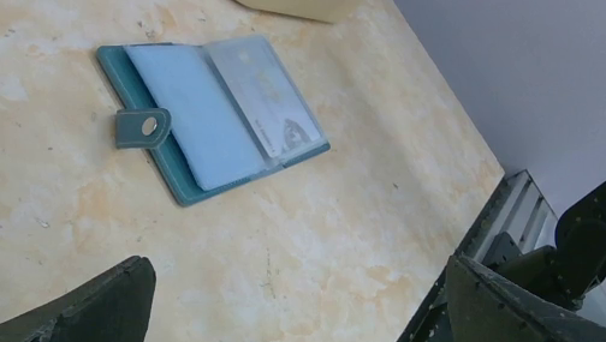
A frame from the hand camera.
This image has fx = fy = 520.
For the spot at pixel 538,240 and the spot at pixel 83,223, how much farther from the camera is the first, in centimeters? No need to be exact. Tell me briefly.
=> 40 centimeters, approximately.
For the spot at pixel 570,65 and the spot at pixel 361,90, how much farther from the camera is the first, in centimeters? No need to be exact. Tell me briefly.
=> 18 centimeters, approximately.
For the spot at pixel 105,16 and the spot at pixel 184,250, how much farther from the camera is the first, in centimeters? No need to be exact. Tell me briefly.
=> 4 centimeters, approximately.
